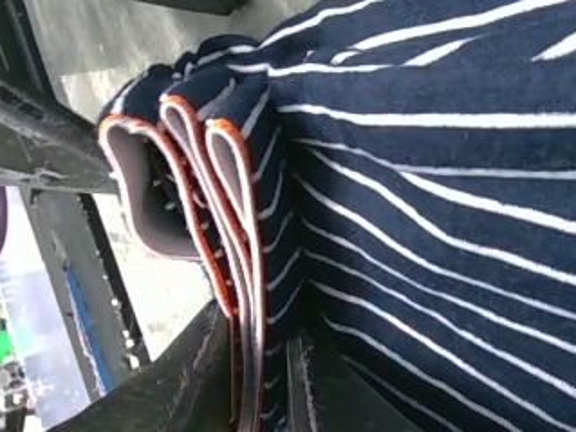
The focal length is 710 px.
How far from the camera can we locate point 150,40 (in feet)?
0.69

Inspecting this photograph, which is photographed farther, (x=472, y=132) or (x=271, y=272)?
(x=271, y=272)

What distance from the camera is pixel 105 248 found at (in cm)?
32.6

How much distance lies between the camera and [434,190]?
9.4cm

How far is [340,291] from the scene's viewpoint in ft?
0.39

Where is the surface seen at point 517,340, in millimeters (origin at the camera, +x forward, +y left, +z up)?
(89, -29, -16)

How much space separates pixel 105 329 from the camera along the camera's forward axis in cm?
34.9

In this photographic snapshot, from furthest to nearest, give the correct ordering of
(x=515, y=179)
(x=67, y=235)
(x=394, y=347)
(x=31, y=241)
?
(x=31, y=241)
(x=67, y=235)
(x=394, y=347)
(x=515, y=179)

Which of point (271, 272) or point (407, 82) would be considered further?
point (271, 272)

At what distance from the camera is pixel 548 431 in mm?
89

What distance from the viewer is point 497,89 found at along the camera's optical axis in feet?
0.26

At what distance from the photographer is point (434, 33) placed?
9.5 centimetres

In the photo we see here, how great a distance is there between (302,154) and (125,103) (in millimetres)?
31

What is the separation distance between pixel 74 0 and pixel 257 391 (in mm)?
201

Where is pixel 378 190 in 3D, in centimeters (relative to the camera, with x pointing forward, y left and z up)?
(10.3, -1.3, 0.4)

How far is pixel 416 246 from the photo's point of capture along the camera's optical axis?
99mm

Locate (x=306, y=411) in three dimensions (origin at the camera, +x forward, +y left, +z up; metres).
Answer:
(0.087, -0.002, -0.024)

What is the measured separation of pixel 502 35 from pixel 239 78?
55 millimetres

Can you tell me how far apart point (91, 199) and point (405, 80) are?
265 millimetres

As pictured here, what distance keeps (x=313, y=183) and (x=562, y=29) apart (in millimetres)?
50

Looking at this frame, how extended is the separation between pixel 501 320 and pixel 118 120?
0.07 meters

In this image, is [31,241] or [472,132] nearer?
[472,132]

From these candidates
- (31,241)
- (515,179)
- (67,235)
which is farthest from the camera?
(31,241)
